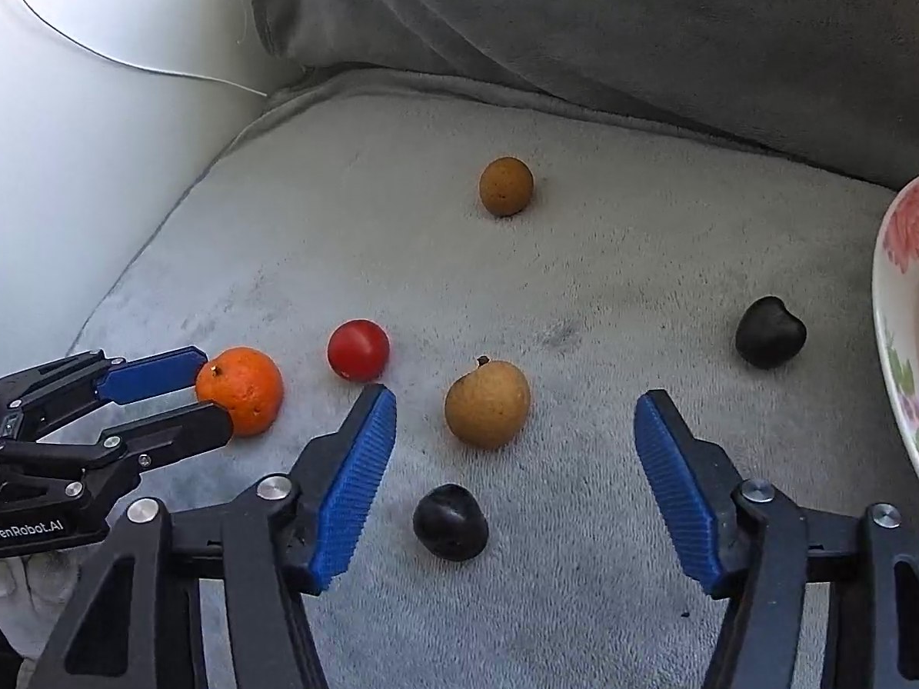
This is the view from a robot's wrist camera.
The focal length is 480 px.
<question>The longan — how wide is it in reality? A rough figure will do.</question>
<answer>3 centimeters</answer>
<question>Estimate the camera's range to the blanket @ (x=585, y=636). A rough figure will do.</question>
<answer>11 centimeters</answer>
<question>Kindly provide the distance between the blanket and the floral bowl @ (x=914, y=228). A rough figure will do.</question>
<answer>18 centimeters</answer>
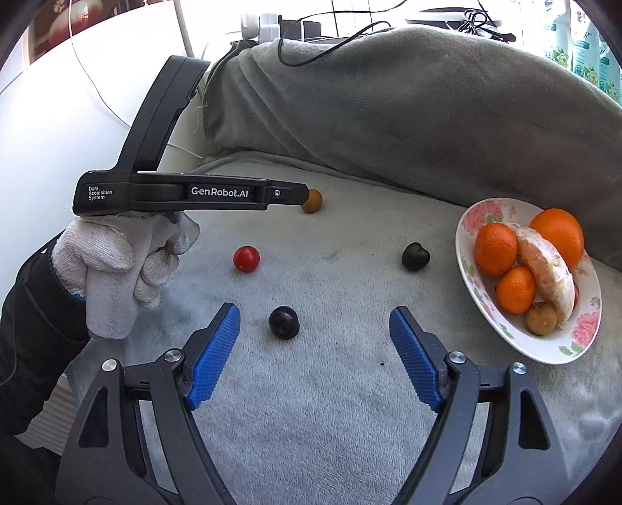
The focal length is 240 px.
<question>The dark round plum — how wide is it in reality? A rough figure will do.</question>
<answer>2 centimeters</answer>
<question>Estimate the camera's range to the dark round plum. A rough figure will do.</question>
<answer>16 centimeters</answer>
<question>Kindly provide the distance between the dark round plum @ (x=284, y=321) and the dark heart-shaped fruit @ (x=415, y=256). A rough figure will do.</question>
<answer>12 centimeters</answer>
